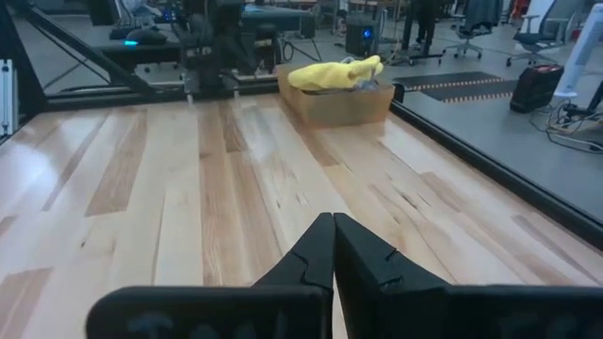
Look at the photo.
<question>What's the camera's distance to the box? Give it in inches. Round it. Number only.</question>
<answer>22</answer>
<question>Edge to edge, how wide is the yellow microfiber towel? Give it in inches. Round it. Number only.</question>
<answer>2</answer>
<question>Length of the yellow microfiber towel? Give it in inches. Round it. Number only.</question>
<answer>7</answer>
